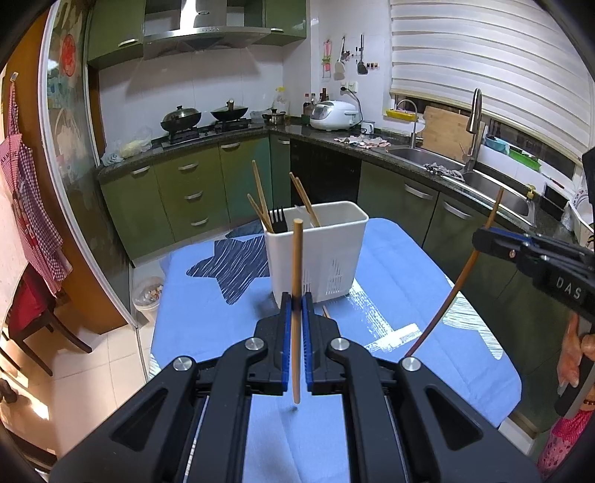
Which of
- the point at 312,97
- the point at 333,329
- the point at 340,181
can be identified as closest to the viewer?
the point at 333,329

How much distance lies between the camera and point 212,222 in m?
1.70

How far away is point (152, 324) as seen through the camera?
1101mm

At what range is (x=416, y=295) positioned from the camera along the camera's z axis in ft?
1.26

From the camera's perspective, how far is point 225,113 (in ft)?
4.79

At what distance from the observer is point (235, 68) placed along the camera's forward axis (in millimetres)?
1563

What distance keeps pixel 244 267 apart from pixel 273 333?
1.264 feet

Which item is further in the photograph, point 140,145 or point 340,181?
point 140,145

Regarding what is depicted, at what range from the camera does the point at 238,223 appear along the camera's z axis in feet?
6.09

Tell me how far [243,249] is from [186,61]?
1.89 m

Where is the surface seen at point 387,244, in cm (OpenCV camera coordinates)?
(22.1, 0.1, 51.7)

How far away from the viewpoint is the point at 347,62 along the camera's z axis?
1.31 m

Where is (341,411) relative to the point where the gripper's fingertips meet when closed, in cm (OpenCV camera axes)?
(6.0, 18.1, 10.1)

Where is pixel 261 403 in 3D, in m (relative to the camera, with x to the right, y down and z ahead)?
(-0.045, 0.209, 0.244)

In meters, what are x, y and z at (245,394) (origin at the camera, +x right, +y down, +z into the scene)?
(-0.015, 0.045, 0.056)

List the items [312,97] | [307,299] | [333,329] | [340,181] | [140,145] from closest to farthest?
[333,329]
[307,299]
[340,181]
[140,145]
[312,97]

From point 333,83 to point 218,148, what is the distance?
1068mm

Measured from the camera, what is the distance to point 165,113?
4.755ft

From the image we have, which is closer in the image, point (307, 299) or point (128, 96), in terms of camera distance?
point (307, 299)

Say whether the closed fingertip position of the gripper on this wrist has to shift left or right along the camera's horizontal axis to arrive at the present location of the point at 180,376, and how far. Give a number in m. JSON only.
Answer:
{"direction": "left", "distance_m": 0.036}

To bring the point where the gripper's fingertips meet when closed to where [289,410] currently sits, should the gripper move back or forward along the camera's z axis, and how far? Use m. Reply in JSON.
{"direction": "forward", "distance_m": 0.106}

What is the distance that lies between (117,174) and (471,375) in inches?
69.33

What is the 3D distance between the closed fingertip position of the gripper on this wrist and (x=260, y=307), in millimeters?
266

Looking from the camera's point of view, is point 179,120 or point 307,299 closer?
point 307,299

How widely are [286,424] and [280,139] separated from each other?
1575 mm

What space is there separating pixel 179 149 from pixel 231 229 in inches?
31.58

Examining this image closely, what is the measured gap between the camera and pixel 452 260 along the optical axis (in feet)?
2.42
